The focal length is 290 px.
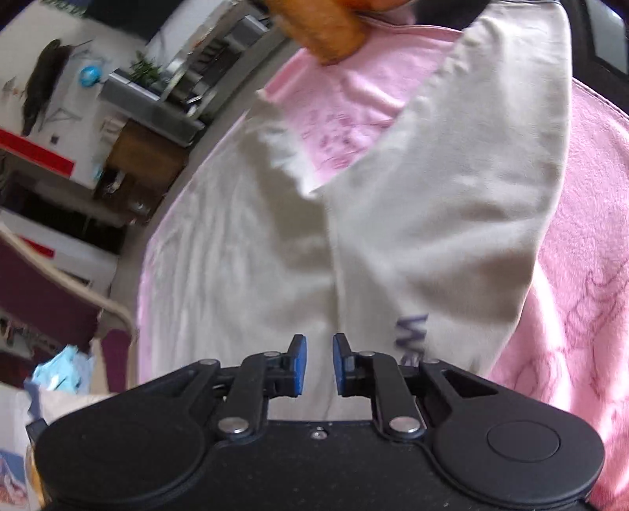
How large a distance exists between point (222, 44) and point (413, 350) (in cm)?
235.6

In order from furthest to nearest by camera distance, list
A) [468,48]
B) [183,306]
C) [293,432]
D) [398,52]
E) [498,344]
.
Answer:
[183,306] → [398,52] → [468,48] → [498,344] → [293,432]

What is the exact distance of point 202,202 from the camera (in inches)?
16.68

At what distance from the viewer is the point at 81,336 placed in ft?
1.907

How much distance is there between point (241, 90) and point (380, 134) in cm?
212.8

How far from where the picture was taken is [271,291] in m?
0.243

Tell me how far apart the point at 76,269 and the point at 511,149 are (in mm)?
4194

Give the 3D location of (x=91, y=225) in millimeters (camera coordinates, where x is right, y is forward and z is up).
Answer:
(-3229, 3143, 641)

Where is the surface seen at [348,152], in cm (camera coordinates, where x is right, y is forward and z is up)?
(2.4, 23.6, 10.2)

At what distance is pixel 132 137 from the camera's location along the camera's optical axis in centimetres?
168.6

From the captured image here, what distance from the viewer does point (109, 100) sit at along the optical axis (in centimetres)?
148.5

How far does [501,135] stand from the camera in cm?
14.8

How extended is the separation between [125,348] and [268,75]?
1806 mm

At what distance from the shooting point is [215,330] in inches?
11.19

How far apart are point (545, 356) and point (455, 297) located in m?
0.059

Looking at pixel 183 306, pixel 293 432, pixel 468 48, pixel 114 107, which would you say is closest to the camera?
pixel 293 432

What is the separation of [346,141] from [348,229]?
9.3 centimetres

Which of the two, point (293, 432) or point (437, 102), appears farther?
point (437, 102)

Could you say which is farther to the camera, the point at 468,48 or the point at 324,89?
the point at 324,89

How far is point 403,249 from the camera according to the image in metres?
0.174

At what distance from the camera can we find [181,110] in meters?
1.830

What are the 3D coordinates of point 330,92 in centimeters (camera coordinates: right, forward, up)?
(1.1, 29.2, 20.7)

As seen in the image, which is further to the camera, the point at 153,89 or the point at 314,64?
the point at 153,89
